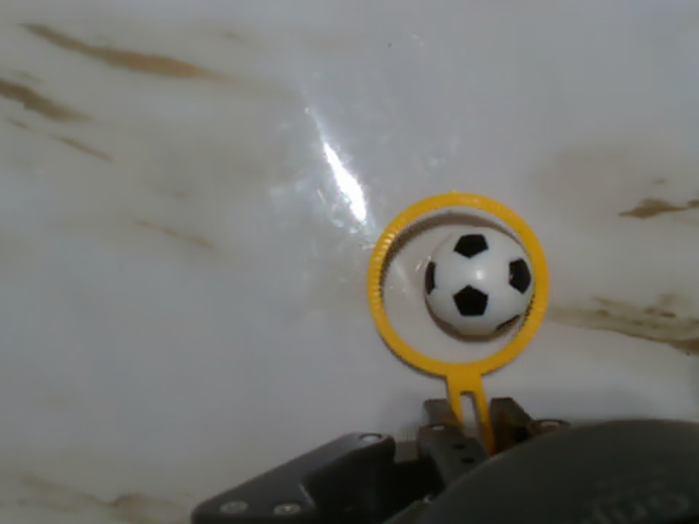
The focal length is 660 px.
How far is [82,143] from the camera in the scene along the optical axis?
0.793ft

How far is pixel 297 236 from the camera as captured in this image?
23.7 cm

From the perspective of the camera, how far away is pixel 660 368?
0.757 feet

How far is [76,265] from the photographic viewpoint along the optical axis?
0.239 m

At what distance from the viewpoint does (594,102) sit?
9.28 inches

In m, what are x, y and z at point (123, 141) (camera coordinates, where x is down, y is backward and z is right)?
(-0.044, -0.241, -0.082)

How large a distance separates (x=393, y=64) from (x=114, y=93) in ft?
0.336

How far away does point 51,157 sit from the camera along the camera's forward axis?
0.242m

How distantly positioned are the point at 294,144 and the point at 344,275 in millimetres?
51

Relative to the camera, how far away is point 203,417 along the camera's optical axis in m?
0.234

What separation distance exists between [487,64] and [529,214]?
0.056 m

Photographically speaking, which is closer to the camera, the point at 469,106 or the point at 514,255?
the point at 514,255

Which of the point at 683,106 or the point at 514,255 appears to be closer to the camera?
the point at 514,255

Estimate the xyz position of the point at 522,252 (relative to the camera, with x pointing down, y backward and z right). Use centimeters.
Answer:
(-0.3, -21.1, 5.5)

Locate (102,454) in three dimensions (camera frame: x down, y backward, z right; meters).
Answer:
(0.068, -0.235, -0.087)

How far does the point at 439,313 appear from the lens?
21.6cm

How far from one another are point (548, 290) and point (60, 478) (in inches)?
7.26

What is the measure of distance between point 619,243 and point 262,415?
0.140m

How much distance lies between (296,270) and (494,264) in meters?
0.072

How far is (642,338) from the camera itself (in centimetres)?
23.1
